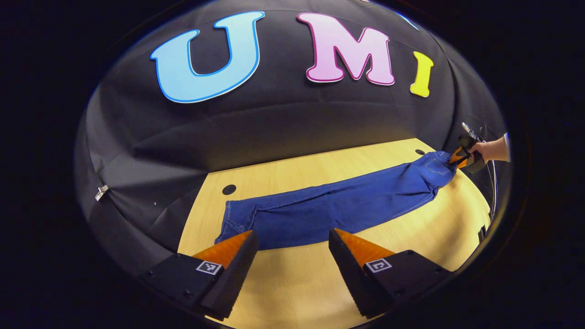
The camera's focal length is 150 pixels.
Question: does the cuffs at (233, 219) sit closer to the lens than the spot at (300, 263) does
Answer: nope

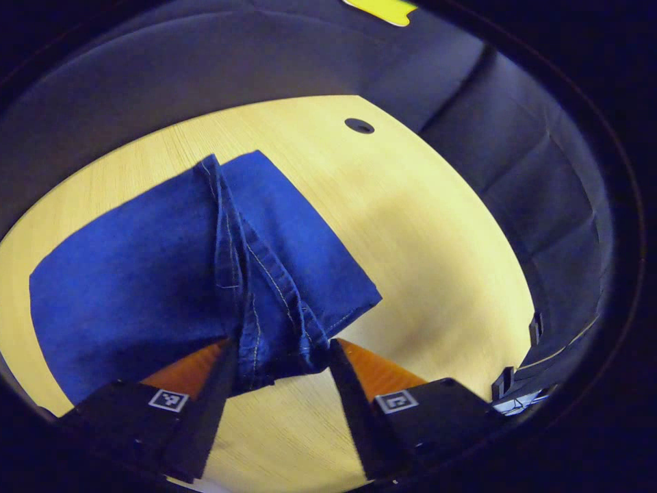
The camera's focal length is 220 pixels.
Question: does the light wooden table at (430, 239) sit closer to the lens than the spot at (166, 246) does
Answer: nope

